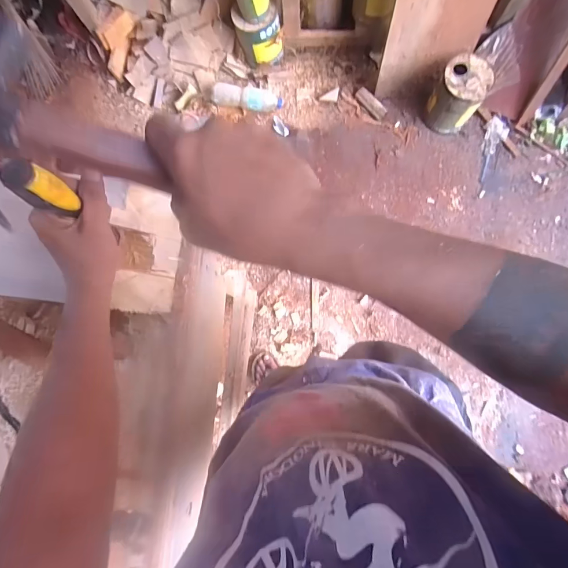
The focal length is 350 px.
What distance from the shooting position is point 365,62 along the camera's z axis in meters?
1.468

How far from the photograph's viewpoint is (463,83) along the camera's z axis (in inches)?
47.59

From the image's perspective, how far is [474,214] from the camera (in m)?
1.359

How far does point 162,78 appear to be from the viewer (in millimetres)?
1482

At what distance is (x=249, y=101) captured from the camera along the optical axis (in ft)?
4.668

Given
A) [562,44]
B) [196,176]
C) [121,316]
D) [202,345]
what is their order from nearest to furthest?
[196,176] → [121,316] → [202,345] → [562,44]

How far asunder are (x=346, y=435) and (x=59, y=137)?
297 mm

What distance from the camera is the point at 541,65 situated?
50.88 inches

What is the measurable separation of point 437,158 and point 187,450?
1.370m

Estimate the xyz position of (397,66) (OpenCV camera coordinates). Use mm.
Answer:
(416, -801, 1297)

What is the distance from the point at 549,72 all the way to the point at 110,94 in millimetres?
1722

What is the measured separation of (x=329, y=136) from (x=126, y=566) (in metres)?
1.412

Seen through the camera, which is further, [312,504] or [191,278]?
[191,278]

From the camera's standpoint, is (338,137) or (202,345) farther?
(338,137)

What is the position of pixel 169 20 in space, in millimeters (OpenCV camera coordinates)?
(-462, -1065, 1425)

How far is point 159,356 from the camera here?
504 millimetres

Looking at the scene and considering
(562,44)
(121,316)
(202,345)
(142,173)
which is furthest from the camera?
(562,44)

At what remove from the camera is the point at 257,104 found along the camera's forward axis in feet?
4.676

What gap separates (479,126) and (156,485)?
5.270 feet

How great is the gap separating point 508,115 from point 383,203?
2.052 feet

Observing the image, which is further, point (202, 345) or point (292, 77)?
point (292, 77)

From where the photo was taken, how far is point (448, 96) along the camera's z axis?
124.5cm

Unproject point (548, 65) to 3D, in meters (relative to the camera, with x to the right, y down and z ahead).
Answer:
(0.953, -0.788, 1.273)
